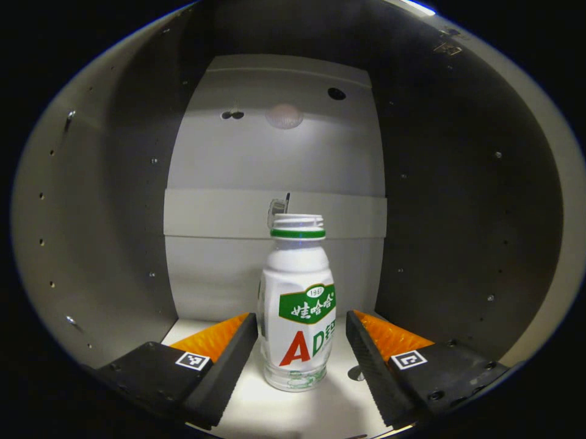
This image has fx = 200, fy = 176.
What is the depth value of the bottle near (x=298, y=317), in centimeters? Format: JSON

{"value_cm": 11.8}

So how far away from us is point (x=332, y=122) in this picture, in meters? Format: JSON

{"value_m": 0.290}

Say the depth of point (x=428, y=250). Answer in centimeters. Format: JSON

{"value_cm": 20.3}

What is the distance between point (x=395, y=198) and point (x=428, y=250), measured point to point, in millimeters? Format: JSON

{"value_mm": 114}

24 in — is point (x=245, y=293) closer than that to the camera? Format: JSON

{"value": true}

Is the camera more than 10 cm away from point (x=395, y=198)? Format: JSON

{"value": true}

